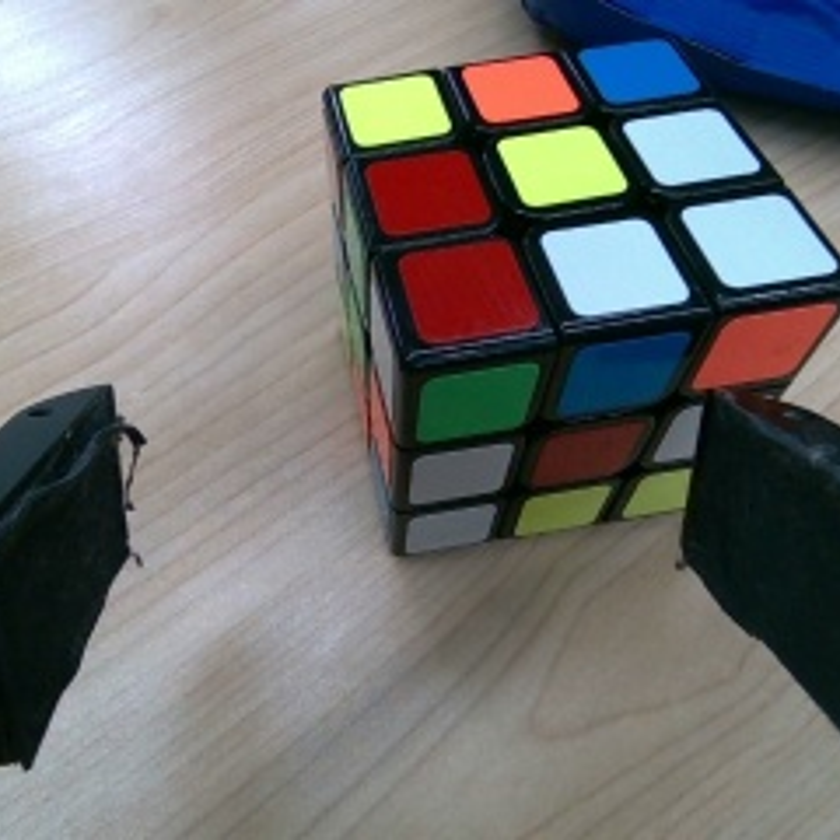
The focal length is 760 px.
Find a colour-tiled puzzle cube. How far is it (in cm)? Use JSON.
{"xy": [593, 271], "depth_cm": 9.0}
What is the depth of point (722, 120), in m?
0.10
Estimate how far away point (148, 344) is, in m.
0.16
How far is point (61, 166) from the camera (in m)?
0.20
